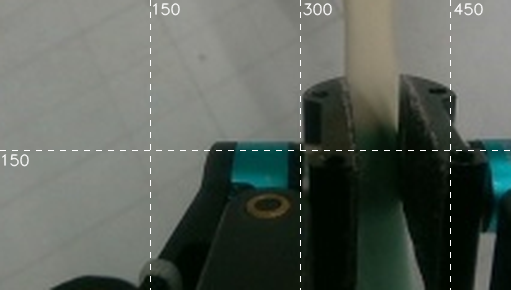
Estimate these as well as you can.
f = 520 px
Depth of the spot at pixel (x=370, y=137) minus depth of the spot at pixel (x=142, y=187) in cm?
around -5.6 cm
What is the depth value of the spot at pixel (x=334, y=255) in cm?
around 7.6 cm
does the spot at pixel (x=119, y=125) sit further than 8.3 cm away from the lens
yes
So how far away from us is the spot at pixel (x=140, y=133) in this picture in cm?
around 15.5 cm
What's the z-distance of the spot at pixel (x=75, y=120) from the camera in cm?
around 16.0 cm
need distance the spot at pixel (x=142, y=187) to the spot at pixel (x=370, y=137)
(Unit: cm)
around 7.7 cm
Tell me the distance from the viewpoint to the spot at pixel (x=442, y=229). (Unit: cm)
around 7.2 cm
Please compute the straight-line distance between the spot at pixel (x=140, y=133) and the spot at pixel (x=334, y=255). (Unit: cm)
around 9.2 cm
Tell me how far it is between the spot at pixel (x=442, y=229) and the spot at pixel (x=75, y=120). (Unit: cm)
around 11.9 cm
